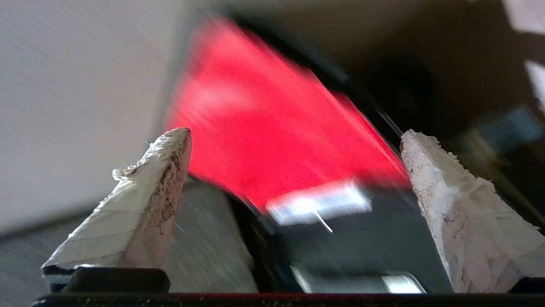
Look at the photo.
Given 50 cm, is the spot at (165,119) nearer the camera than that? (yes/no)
Yes
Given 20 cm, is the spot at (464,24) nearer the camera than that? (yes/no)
No
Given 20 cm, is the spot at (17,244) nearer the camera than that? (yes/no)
No
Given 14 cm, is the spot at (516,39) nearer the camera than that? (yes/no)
No
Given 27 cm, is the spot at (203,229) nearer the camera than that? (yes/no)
No
